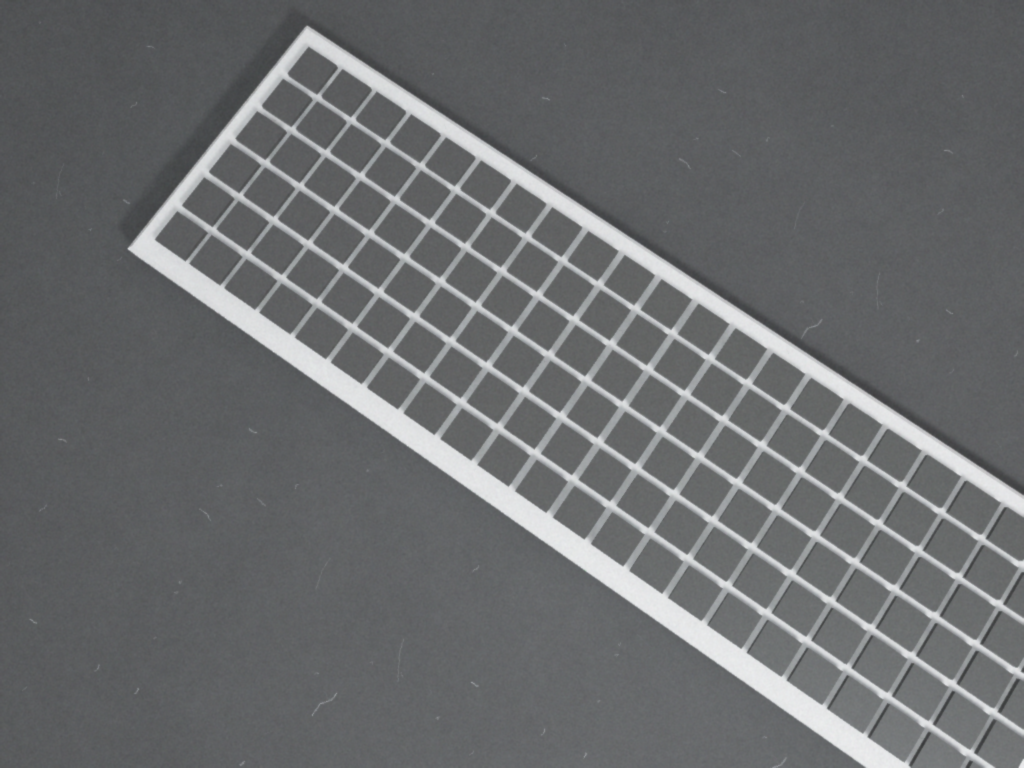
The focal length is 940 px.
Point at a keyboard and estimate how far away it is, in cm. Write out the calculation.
Position in the image: (614, 411)
Opposite edges: (550, 544), (722, 298)
Size in pixels = sqrt((722 - 550)^2 + (544 - 298)^2) = 300 px
Actual size: about 12.9 cm
Depth = focal length * actual size / size in pixels = 940 * 12.9 / 300 = 40.4 cm
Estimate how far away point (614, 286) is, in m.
0.41
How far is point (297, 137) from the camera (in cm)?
42.0
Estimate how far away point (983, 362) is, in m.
0.42
